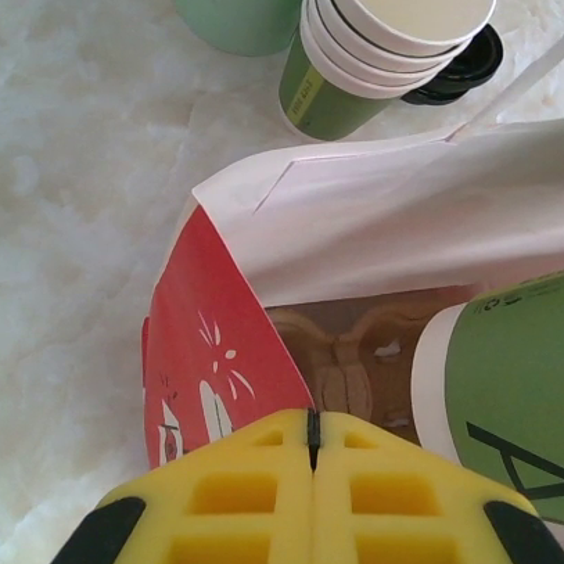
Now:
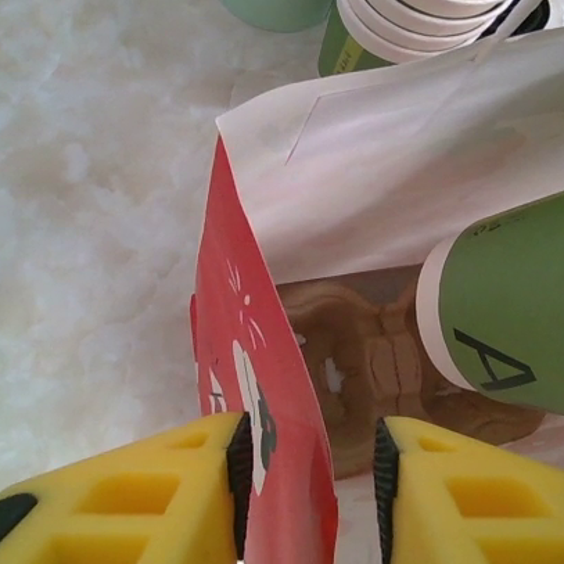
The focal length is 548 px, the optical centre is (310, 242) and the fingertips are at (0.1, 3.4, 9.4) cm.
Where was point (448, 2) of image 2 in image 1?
[409, 41]
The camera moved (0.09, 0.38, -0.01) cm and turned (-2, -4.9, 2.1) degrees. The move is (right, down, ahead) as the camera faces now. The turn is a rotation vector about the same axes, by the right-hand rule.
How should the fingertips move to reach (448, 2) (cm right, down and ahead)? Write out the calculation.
In image 1: (409, 41)
Lens distortion: small
With the camera's turn undone = (409, 41) rotated by (2, 4.9, -2.1) degrees = (452, 10)
Parallax in y = 10 - 2 = 8 px, too small to triangulate
Estimated depth ≈ 24.0 cm
Right of the camera ≈ 6.1 cm
Down from the camera ≈ -10.7 cm
Offset = (right, down, depth) - fingertips = (6.1, -10.7, 24.0) - (0.1, 3.4, 9.4) = (6.0, -14.1, 14.6) cm
Between the fingers? no
